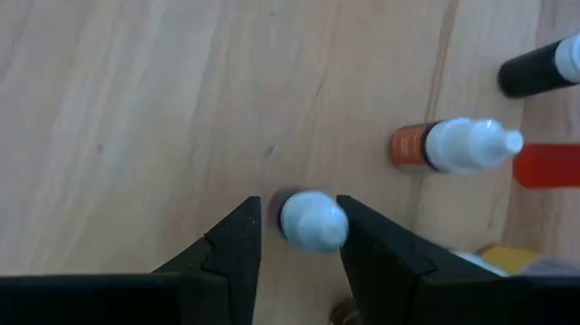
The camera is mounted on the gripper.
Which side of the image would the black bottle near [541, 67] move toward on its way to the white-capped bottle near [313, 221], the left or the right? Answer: Left.
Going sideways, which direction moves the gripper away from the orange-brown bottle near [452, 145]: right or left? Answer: Left.
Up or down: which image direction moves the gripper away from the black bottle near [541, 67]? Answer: Down.
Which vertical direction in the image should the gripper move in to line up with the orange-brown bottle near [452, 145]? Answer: Up.
